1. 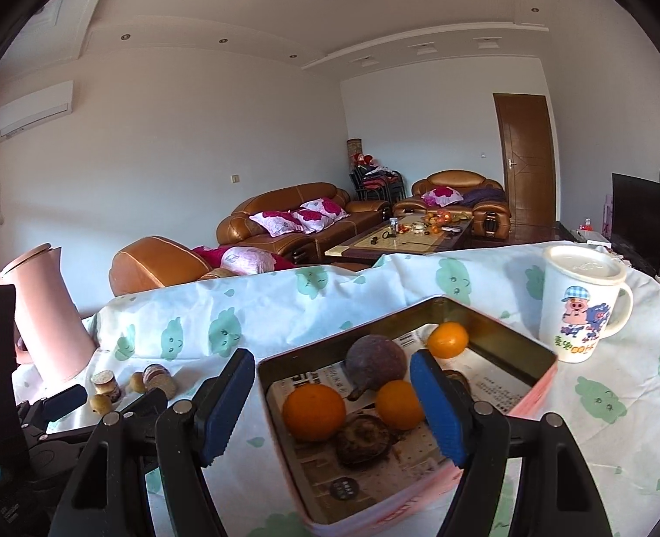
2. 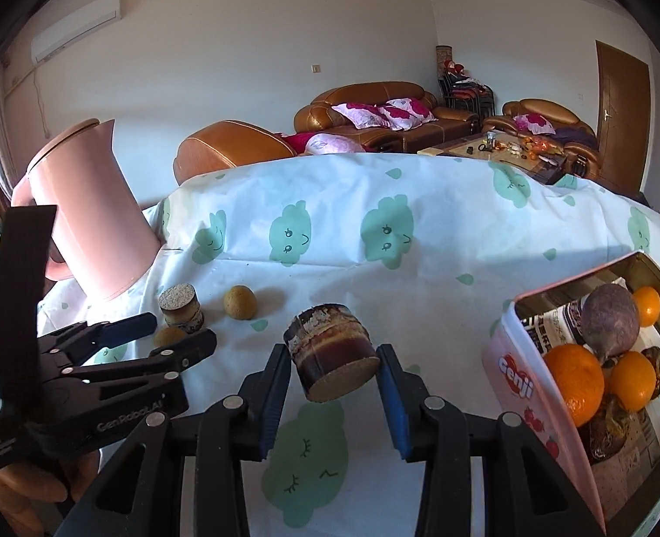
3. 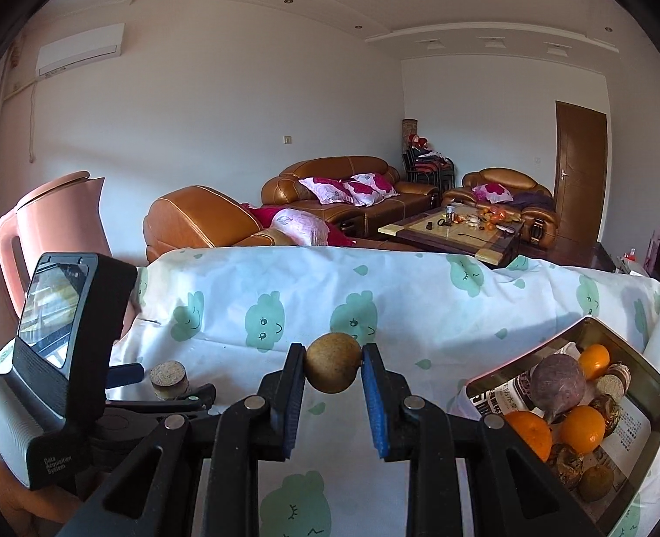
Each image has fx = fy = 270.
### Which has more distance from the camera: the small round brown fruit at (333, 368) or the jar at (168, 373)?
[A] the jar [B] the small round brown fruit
A

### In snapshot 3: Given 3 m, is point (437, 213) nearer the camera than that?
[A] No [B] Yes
B

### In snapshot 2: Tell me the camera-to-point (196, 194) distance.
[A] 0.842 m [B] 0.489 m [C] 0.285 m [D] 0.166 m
C

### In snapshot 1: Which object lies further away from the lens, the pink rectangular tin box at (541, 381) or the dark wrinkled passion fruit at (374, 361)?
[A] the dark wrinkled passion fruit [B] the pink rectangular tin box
A

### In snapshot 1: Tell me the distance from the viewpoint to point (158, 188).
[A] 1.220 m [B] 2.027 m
B

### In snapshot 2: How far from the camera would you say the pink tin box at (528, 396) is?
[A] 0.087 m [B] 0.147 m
A

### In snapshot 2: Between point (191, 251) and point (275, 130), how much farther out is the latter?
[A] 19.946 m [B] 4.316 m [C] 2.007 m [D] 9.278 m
C

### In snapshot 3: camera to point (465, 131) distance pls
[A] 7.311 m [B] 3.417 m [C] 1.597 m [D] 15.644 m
B

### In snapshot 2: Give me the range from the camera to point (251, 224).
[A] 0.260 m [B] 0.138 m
A

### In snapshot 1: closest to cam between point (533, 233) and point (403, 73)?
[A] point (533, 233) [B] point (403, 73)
A

